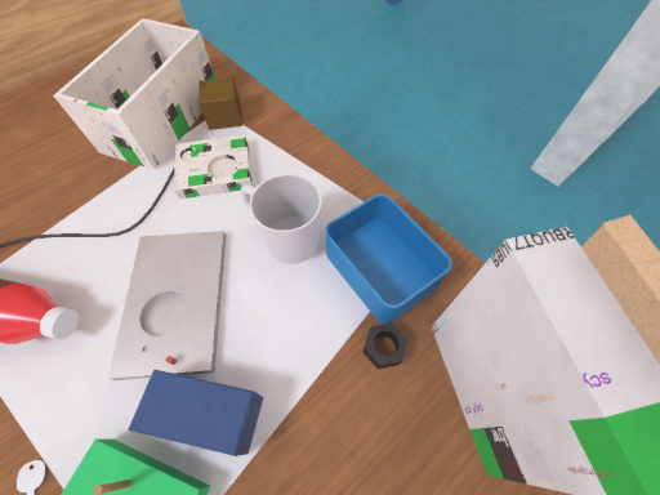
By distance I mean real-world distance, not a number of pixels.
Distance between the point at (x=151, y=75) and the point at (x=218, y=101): 14.8 cm
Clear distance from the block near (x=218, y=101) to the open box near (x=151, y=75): 0.7 cm
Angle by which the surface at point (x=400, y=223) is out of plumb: 0°
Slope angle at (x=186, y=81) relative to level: 90°
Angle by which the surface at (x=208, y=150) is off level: 0°
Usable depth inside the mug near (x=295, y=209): 7.1 cm
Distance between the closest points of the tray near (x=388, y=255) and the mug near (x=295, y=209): 0.6 cm
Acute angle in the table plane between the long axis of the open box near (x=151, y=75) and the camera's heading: 21°
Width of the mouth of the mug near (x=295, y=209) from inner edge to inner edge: 6.9 cm
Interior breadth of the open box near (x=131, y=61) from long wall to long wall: 8.3 cm
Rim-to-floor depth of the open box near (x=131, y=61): 8.9 cm
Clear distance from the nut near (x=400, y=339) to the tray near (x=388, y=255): 0.5 cm
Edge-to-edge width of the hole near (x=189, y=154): 2.5 cm
